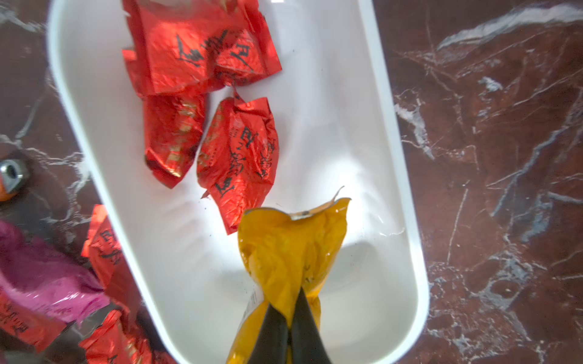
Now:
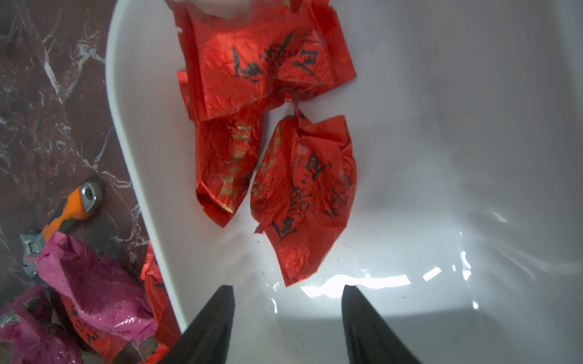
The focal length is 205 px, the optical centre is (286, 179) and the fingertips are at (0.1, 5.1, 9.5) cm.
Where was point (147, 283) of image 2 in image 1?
[91, 255]
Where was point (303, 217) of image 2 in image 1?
[239, 176]
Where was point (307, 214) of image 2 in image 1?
[242, 174]
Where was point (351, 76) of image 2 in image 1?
[278, 69]
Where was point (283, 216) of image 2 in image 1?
[224, 177]
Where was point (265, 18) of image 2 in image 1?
[204, 15]
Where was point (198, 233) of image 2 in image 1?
[147, 198]
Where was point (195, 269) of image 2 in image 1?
[146, 227]
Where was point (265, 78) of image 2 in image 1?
[206, 63]
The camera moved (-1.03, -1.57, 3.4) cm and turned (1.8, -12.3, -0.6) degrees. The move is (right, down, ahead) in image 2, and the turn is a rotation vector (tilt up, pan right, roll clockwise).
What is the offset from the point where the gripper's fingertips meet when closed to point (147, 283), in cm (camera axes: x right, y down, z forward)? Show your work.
In image 1: (91, 255)
Lens distortion: small
Without the rotation = (91, 255) rotated by (-1.8, 12.3, 0.6) degrees = (159, 249)
Shift in y = 249 - 283 = -34 px
Pixels from centre = 249 - 179 = 70 px
Depth = (focal length · move down - pixels from centre · move ahead) / shift = (205 · (-1.57) - 70 · 3.4) / (-34) = (-321.85 - 238) / (-34) = -559.85 / (-34) = 16.5 cm
Right of the camera ≈ -11.2 cm
Down from the camera ≈ 7.8 cm
From the fingertips = (right, down, depth) - fingertips = (-11.2, 7.8, 16.5) - (0.1, 5.1, 9.5) = (-11.3, 2.7, 7.0) cm
Between the fingers? no
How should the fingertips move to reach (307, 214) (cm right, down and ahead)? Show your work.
In image 1: (242, 174)
Lens distortion: small, but non-square pixels can throw off triangulation
Depth ≈ 10.6 cm
Right of the camera = (x - centre x) · depth / focal length = (307 - 286) · 10.6 / 205 = 1.1 cm
Down from the camera = (y - centre y) · depth / focal length = (214 - 179) · 10.6 / 205 = 1.8 cm
From the fingertips = (right, down, depth) - fingertips = (1.1, 1.8, 10.6) - (0.1, 5.1, 9.5) = (1.0, -3.3, 1.1) cm
Between the fingers? no
